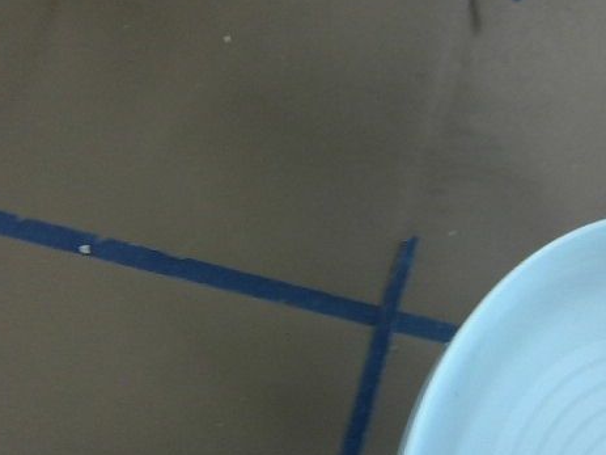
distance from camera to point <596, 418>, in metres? Maybe 0.18 metres.
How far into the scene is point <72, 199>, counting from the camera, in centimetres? Its depth is about 27 centimetres.
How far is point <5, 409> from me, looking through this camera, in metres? About 0.26 metres from the camera.
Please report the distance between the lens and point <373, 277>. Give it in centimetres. About 28 centimetres from the camera.
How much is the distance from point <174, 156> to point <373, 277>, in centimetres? Roughly 10 centimetres in a straight line.
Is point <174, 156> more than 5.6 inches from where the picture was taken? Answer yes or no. Yes
